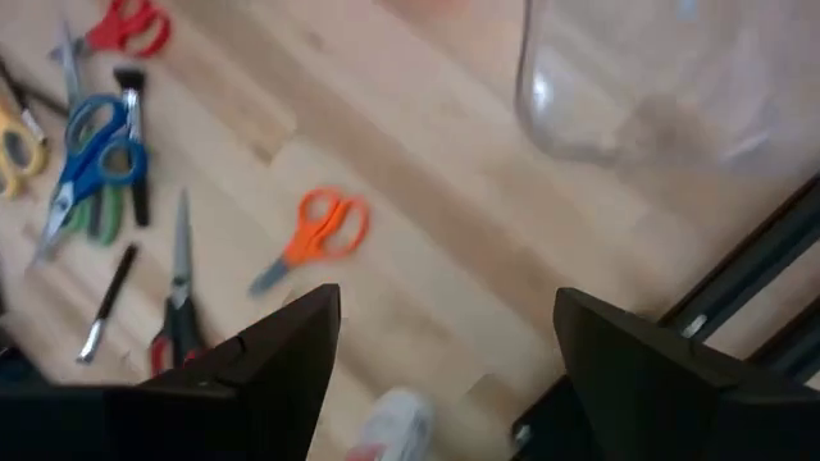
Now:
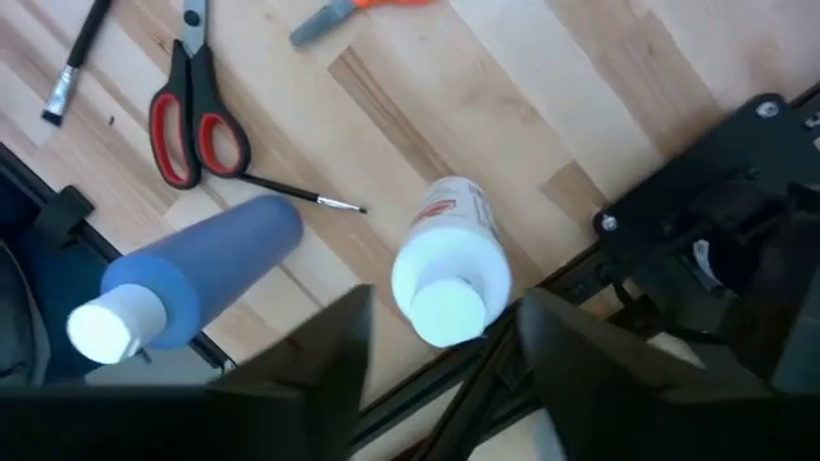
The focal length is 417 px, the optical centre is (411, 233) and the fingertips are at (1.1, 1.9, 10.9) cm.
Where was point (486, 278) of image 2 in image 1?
out of view
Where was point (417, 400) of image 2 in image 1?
out of view
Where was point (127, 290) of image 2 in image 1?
out of view
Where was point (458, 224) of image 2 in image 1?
out of view
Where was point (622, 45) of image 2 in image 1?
[508, 273]
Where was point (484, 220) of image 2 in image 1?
out of view
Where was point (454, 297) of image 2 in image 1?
out of view
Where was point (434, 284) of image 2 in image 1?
out of view
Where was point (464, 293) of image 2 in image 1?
out of view
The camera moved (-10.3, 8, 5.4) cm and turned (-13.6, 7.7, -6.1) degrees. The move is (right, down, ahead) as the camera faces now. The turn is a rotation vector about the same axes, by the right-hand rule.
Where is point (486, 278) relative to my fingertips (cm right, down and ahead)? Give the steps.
In image 1: out of view, so can't triangulate
Depth by eye ≈ 16.5 cm
Right of the camera = (x - centre x) × depth / focal length = (486 - 411) × 16.5 / 417 = 3.0 cm
Down from the camera = (y - centre y) × depth / focal length = (278 - 233) × 16.5 / 417 = 1.8 cm
Offset = (right, down, depth) - fingertips = (3.0, 1.8, 16.5) - (1.1, 1.9, 10.9) = (1.9, -0.1, 5.6) cm
Would closing now pinch that exact spot? no
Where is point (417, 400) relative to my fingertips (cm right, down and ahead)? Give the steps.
In image 1: out of view, so can't triangulate
Depth by eye ≈ 33.5 cm
Right of the camera = (x - centre x) × depth / focal length = (417 - 411) × 33.5 / 417 = 0.5 cm
Down from the camera = (y - centre y) × depth / focal length = (400 - 233) × 33.5 / 417 = 13.4 cm
Offset = (right, down, depth) - fingertips = (0.5, 13.4, 33.5) - (1.1, 1.9, 10.9) = (-0.6, 11.5, 22.6) cm
Would closing now pinch that exact spot? no
